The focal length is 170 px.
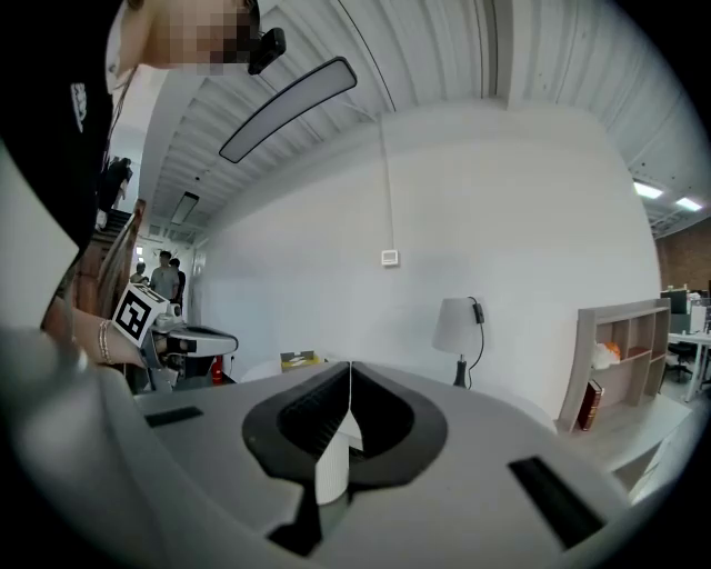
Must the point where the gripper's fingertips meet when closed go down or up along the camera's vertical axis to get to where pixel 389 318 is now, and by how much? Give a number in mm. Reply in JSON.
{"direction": "down", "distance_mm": 156}

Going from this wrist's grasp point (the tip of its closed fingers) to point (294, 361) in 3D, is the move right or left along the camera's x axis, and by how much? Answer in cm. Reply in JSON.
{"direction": "left", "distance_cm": 31.3}

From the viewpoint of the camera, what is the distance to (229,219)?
2010 mm

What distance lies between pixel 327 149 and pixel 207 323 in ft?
9.373

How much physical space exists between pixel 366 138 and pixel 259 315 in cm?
176.7

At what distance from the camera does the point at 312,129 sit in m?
1.199

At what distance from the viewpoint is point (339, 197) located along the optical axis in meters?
1.134

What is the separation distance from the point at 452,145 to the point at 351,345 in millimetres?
1411

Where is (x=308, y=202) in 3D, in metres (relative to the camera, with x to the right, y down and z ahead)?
(-0.361, -0.631, 1.274)

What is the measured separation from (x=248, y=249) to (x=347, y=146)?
140.6 cm

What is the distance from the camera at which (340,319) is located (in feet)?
3.370

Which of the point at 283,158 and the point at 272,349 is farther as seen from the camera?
the point at 283,158

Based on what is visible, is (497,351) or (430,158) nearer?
(497,351)

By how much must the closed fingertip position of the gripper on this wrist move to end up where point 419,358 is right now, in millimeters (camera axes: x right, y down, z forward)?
(354, 354, 684)

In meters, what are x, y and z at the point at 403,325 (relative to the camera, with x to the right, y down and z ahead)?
(0.272, 0.239, 0.851)

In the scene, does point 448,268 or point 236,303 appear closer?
point 448,268

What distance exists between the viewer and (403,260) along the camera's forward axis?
2.912 feet

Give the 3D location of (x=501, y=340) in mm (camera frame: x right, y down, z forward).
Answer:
(711, 289, 619)

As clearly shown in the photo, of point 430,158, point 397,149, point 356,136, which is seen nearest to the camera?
point 430,158

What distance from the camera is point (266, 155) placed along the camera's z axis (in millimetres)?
1450

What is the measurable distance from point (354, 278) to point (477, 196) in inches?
33.14

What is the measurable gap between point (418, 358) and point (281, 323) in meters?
1.027

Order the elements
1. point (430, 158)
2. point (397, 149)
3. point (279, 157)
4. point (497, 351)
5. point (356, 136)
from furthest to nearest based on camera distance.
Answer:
point (279, 157)
point (356, 136)
point (397, 149)
point (430, 158)
point (497, 351)

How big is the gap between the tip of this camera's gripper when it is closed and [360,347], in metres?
0.909

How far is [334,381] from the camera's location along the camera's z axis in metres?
0.084

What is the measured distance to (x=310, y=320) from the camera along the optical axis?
1133 millimetres

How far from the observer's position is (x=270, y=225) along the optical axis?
148.1 centimetres
